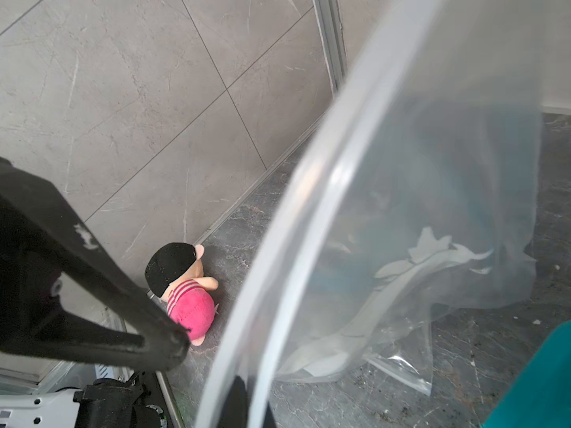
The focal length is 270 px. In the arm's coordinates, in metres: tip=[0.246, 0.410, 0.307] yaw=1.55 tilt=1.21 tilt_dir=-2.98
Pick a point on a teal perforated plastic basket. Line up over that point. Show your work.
Teal perforated plastic basket: pixel (566, 422)
Spot straight below the gripper: (253, 388)
Gap right in the image ≈ 0.182 m
Gap up in the image ≈ 0.017 m (measured parallel to the ground, though from here the point appears below the landing spot)
Image right, in the arm's axes = (cos(yaw), sin(yaw)) = (cos(1.55), sin(1.55)) = (0.021, 1.000)
Image up, in the arm's axes = (-sin(yaw), cos(yaw)) = (-1.000, 0.021)
Move = gap right × image right + gap up × image up = 0.182 × (0.021, 1.000) + 0.017 × (-1.000, 0.021) = (-0.013, 0.182) m
New position = tip + move = (0.246, 0.410) + (-0.013, 0.182) = (0.233, 0.592) m
Length of the move = √((-0.013)² + 0.182²) = 0.182 m
Lined up to begin with (within 0.02 m)? 0.182 ≥ 0.02, so no
